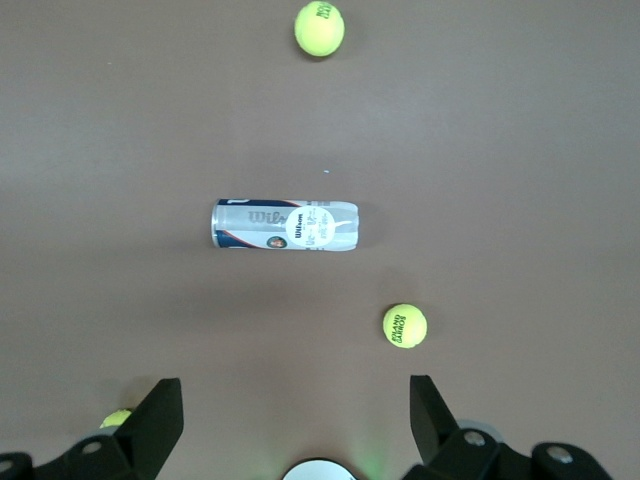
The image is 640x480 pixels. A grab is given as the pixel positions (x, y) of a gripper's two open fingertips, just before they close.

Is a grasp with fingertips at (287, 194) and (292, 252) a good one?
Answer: Yes

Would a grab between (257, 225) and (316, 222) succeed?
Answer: No

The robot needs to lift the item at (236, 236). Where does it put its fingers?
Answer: [[286, 253], [287, 194]]

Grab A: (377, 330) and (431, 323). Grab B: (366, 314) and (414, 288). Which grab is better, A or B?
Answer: A

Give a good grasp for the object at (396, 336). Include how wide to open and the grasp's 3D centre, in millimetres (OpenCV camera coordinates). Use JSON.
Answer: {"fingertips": [[379, 335], [428, 311]], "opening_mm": 87, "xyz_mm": [132, 133, 626]}

